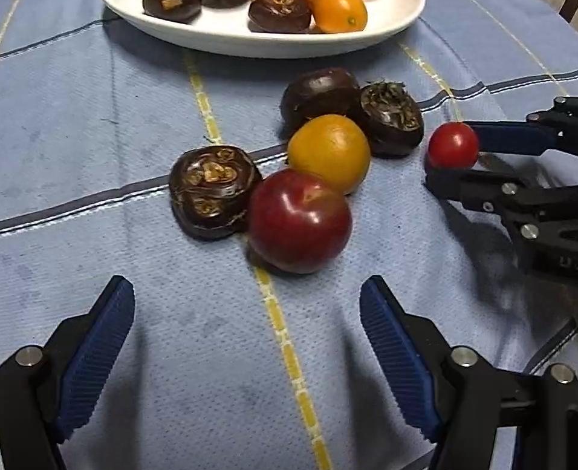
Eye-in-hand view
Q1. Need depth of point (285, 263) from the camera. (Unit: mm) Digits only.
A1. 135

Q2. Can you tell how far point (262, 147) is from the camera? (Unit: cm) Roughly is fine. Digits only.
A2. 19

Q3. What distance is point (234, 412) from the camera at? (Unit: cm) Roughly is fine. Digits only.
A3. 13

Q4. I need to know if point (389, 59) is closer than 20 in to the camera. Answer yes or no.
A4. yes

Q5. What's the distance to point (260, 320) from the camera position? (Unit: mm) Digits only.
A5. 147

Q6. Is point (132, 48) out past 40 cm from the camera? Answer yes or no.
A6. no

